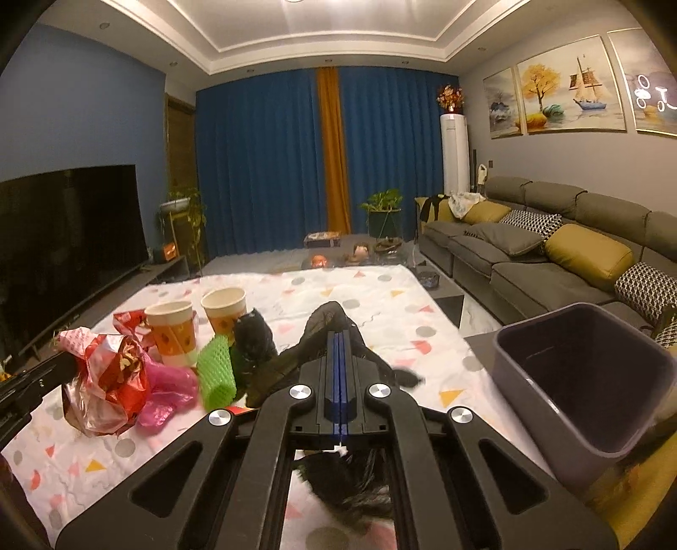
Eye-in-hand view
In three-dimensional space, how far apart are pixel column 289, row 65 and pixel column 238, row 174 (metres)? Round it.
1.59
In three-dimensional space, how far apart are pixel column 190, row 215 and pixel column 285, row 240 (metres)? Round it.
1.41
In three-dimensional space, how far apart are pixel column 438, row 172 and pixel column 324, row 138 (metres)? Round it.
1.57
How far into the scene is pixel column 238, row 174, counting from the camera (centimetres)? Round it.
303
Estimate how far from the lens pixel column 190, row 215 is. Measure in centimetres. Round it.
212
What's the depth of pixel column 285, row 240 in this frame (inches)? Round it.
132
